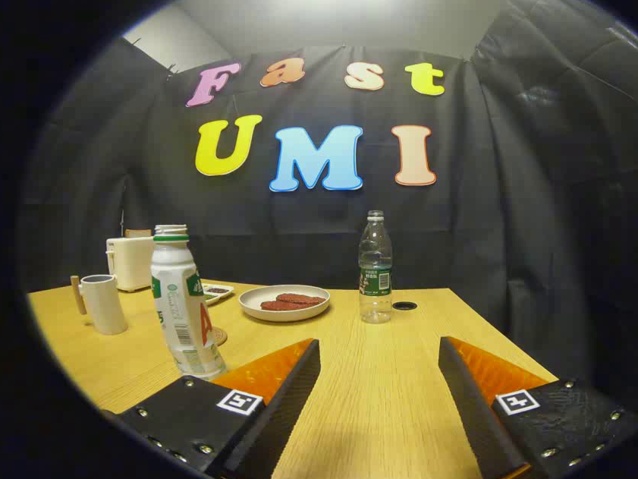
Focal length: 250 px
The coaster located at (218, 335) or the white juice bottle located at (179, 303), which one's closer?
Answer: The white juice bottle
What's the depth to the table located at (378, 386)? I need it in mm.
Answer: Approx. 227 millimetres
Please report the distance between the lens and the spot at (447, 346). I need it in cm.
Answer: Approx. 11.5 centimetres
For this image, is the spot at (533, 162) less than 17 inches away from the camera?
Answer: No
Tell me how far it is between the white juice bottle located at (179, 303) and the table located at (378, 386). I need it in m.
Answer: Approx. 0.232 metres
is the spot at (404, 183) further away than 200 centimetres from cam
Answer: No
